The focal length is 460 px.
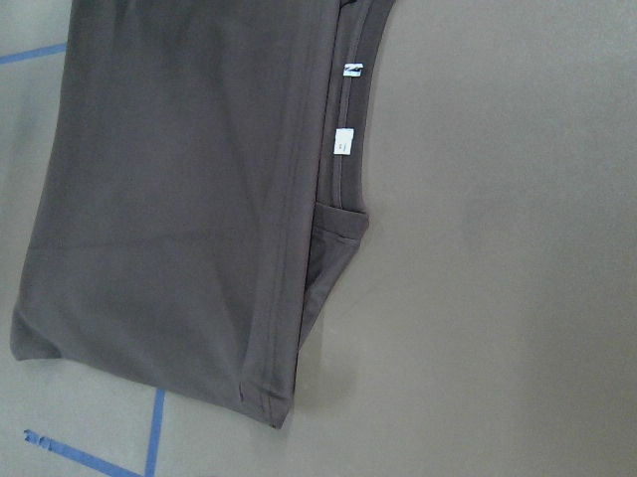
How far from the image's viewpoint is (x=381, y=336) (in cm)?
29.8

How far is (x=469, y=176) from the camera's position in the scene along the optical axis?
29.1cm

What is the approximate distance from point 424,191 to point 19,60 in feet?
1.66

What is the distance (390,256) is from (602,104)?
152mm

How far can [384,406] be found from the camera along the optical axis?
29.0cm

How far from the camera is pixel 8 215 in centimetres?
49.0

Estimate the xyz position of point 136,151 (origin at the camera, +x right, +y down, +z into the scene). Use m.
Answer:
(-0.167, -0.078, 0.419)

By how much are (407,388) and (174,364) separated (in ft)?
0.59

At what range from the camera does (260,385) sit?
1.040 ft

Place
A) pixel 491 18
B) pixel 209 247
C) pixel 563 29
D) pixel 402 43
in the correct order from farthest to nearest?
pixel 209 247
pixel 402 43
pixel 491 18
pixel 563 29

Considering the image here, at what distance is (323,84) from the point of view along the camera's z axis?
13.51 inches

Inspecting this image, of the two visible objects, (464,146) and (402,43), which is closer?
(464,146)

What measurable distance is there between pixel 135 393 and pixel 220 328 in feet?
0.34

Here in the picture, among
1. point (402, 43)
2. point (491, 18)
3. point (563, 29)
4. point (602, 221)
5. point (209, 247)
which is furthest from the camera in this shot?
point (209, 247)

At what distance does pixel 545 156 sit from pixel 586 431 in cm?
15.5

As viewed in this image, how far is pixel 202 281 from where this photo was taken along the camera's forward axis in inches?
14.18

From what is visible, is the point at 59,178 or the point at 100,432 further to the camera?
the point at 59,178

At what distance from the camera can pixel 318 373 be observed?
0.31 meters

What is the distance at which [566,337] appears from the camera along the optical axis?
25.4cm

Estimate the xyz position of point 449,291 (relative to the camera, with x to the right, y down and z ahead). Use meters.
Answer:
(0.080, 0.034, 0.284)

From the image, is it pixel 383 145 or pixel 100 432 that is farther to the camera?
pixel 100 432

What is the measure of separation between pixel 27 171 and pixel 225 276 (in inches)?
11.51

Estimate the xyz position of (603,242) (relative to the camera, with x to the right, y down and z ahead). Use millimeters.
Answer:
(157, 3, 254)
